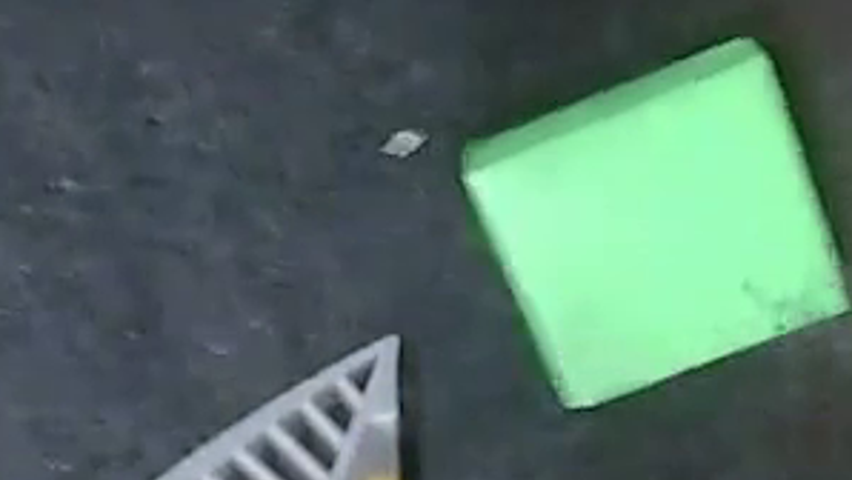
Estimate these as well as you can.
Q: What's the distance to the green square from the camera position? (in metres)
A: 0.147 m
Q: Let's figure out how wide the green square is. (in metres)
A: 0.036 m
